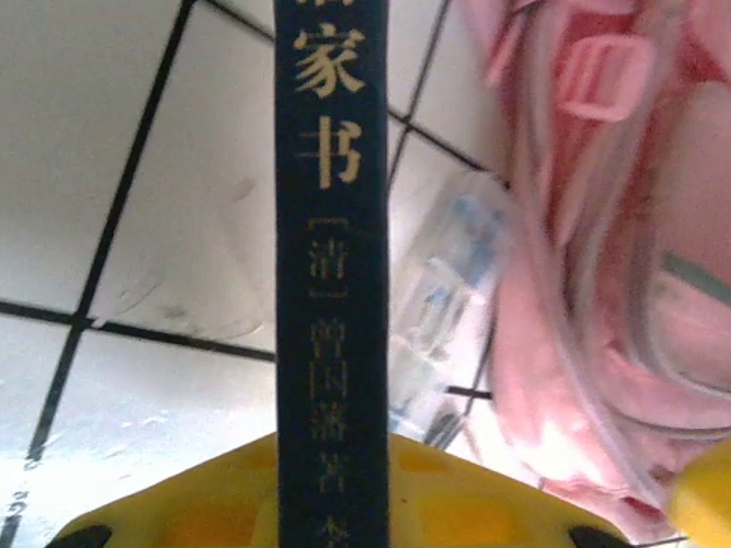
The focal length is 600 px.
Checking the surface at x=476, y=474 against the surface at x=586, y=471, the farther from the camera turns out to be the surface at x=586, y=471.
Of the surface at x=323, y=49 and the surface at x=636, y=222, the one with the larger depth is the surface at x=636, y=222.
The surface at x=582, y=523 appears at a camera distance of 7 centimetres.
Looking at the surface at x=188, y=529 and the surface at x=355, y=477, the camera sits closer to the surface at x=355, y=477.
